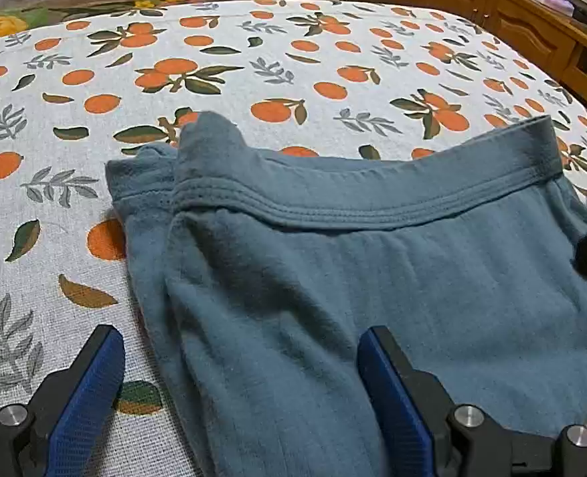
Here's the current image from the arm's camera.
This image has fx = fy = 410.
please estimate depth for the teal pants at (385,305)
Roughly 132 millimetres
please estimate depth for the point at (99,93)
Roughly 202 millimetres
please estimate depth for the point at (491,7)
Roughly 1182 millimetres
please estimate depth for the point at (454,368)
Roughly 125 millimetres
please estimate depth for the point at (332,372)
Roughly 105 millimetres
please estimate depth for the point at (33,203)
Roughly 144 millimetres
